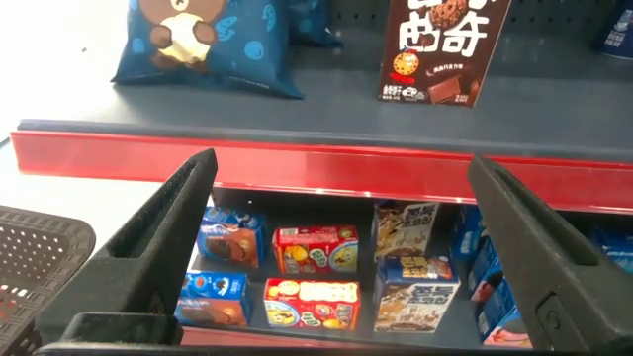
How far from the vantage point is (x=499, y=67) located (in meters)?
0.369

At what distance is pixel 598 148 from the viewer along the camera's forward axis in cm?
25.8

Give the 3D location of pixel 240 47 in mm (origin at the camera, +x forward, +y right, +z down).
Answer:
(274, -63, -114)

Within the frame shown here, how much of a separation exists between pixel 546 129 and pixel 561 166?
0.043 meters

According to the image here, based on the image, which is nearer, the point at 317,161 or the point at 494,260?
the point at 317,161

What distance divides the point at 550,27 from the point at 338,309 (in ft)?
1.652

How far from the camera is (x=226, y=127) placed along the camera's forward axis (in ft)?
0.894

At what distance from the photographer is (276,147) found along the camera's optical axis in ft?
0.860

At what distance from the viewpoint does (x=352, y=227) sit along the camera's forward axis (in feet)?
1.872

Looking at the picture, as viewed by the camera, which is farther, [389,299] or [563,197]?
[389,299]

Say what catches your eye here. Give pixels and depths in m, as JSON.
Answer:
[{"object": "red lip", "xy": [80, 148], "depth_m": 0.280}]

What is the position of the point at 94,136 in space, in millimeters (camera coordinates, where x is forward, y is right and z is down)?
(275, -188, -40)

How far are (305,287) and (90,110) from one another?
360 millimetres

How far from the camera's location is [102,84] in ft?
1.078

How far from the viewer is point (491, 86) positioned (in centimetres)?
33.3

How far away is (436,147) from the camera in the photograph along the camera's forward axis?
10.27 inches

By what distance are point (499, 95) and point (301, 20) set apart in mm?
230

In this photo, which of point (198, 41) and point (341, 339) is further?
point (341, 339)
